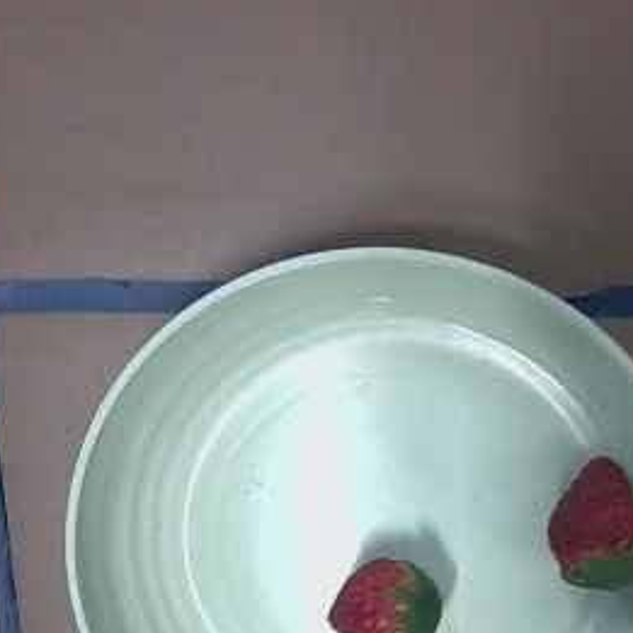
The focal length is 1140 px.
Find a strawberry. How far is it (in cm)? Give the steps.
Location: (597, 529)
Opposite edges: (573, 480), (625, 584)
Size in pixels = sqrt((625 - 573)**2 + (584 - 480)**2) = 116 px
Physical size ~ 3.4 cm
Distance = focal length * physical size / size in pixels = 1140 * 3.4 / 116 = 33.4 cm
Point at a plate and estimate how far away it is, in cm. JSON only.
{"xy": [350, 408], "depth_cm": 34.7}
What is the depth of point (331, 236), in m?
0.337
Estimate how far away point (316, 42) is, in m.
0.320
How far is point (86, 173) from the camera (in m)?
0.336
